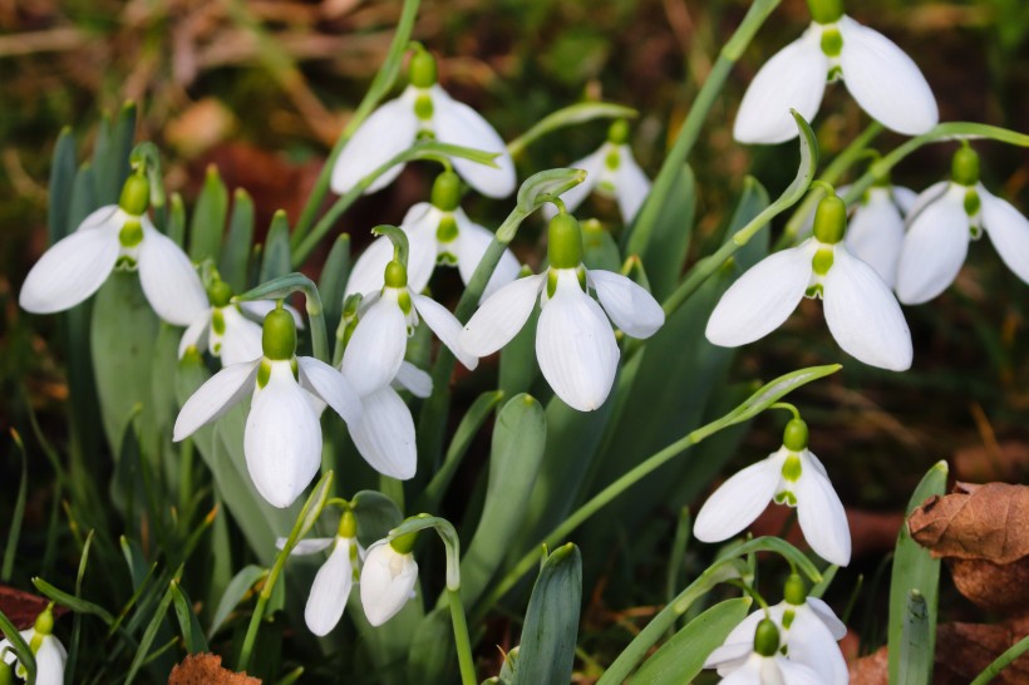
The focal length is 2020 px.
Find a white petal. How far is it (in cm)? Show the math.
Position in the image: (576, 345)
Edges: (561, 269), (589, 410)
Apparent size = √((589 - 561)² + (410 - 269)²) = 144 px
Real size ≈ 2.4 cm
Depth = focal length · real size / apparent size = 2020 · 2.4 / 144 = 33.7 cm
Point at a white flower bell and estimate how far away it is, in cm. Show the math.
Position in the image: (569, 319)
Edges: (483, 304), (654, 331)
Apparent size = √((654 - 483)² + (331 - 304)²) = 173 px
Real size ≈ 2.9 cm
Depth = focal length · real size / apparent size = 2020 · 2.9 / 173 = 33.9 cm
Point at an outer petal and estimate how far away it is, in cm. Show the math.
Position in the image: (281, 438)
Edges: (281, 361), (281, 507)
Apparent size = 507 - 361 = 146 px
Real size ≈ 2.4 cm
Depth = focal length · real size / apparent size = 2020 · 2.4 / 146 = 33.2 cm
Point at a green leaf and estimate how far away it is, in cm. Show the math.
Position in the image: (692, 645)
Edges: (641, 684), (749, 599)
Apparent size = √((749 - 641)² + (684 - 599)²) = 137 px
Real size ≈ 2.4 cm
Depth = focal length · real size / apparent size = 2020 · 2.4 / 137 = 35.4 cm
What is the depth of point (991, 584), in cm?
39.5
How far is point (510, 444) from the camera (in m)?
0.371
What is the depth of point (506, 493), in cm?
37.7
